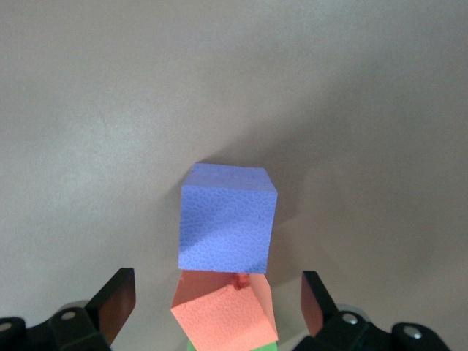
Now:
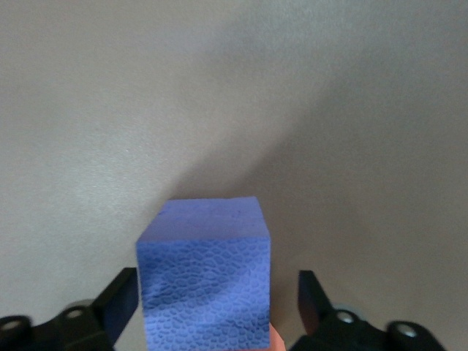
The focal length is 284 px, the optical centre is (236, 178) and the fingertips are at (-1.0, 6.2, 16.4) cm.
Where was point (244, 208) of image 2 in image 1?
[256, 174]
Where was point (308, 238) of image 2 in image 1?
[301, 205]
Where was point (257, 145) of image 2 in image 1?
[269, 129]
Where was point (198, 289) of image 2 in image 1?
[222, 224]
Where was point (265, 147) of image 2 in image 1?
[276, 131]
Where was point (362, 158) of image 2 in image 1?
[350, 148]
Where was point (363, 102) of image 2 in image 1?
[356, 105]
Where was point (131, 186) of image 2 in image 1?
[164, 155]
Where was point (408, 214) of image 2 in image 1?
[380, 195]
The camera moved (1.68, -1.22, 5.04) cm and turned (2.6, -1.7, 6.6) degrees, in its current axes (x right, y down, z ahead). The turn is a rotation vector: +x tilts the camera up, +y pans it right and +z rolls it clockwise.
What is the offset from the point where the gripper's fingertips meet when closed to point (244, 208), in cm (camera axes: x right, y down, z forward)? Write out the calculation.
Same point in image 1: (256, 174)
Lens distortion: small
Corrected for the turn = (256, 174) rotated by (-2.6, 1.7, -6.6) degrees = (265, 184)
Parallax in y = 184 - 208 = -24 px
Pixels from centre = 184 - 178 = 6 px
Depth = (focal length * move down - pixels from centre * move ahead) / parallax = (284 * (-1.22) - 6 * 5.04) / (-24) = (-346.48 - 30.24) / (-24) = -376.72 / (-24) = 15.7 cm
Right of the camera = (x - centre x) * depth / focal length = (244 - 236) * 15.7 / 284 = 0.4 cm
Down from the camera = (y - centre y) * depth / focal length = (208 - 178) * 15.7 / 284 = 1.7 cm
Offset = (right, down, depth) - fingertips = (0.4, 1.7, 15.7) - (-1.0, 6.2, 16.4) = (1.4, -4.5, -0.7) cm
Between the fingers? no
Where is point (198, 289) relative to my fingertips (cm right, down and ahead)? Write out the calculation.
Same point in image 1: (222, 224)
Lens distortion: small
Corrected for the turn = (222, 224) rotated by (-2.6, 1.7, -6.6) degrees = (237, 238)
Parallax in y = 238 - 289 = -51 px
Pixels from centre = 238 - 178 = 60 px
Depth = (focal length * move down - pixels from centre * move ahead) / parallax = (284 * (-1.22) - 60 * 5.04) / (-51) = (-346.48 - 302.4) / (-51) = -648.88 / (-51) = 12.7 cm
Right of the camera = (x - centre x) * depth / focal length = (198 - 236) * 12.7 / 284 = -1.7 cm
Down from the camera = (y - centre y) * depth / focal length = (289 - 178) * 12.7 / 284 = 5.0 cm
Offset = (right, down, depth) - fingertips = (-1.7, 5.0, 12.7) - (-1.0, 6.2, 16.4) = (-0.7, -1.2, -3.7) cm
Between the fingers? maybe
